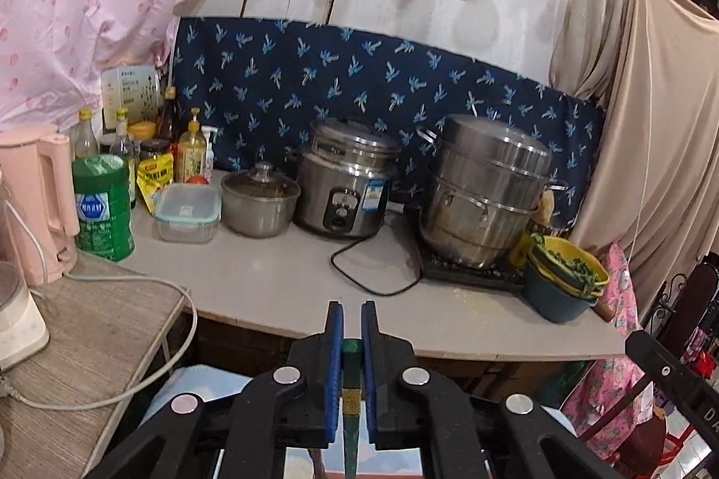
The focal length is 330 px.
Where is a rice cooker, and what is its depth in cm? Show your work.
Location: (346, 180)
Opposite edges: (298, 169), (389, 191)
Size in pixels = sqrt((389 - 298)**2 + (191 - 169)**2) = 94 px
Actual size ~ 22.2 cm
Depth = focal length * actual size / size in pixels = 330 * 22.2 / 94 = 77.9 cm
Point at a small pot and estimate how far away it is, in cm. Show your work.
Location: (258, 202)
Opposite edges: (260, 161), (260, 238)
Size in pixels = 238 - 161 = 77 px
Actual size ~ 17.4 cm
Depth = focal length * actual size / size in pixels = 330 * 17.4 / 77 = 74.6 cm
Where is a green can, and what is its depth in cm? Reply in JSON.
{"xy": [101, 208], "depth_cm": 45.9}
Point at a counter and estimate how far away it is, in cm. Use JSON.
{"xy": [297, 283], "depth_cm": 62.8}
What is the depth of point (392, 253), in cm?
82.0
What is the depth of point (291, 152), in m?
1.01
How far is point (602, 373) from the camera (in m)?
0.69
